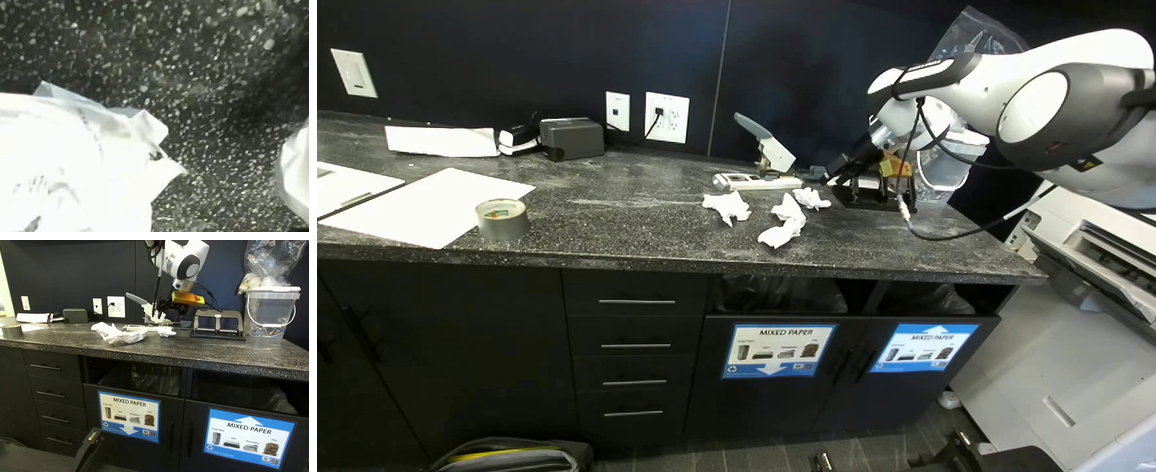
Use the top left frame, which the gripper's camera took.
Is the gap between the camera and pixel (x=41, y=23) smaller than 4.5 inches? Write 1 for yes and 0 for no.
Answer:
0
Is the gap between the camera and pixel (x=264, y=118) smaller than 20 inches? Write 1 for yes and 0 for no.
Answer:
1
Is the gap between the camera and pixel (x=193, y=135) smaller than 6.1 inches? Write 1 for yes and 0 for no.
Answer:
0
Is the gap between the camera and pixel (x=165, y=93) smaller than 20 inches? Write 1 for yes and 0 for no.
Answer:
1
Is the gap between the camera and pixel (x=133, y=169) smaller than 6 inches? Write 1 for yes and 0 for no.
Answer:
0
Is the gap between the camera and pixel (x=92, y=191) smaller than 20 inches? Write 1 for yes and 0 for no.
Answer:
1
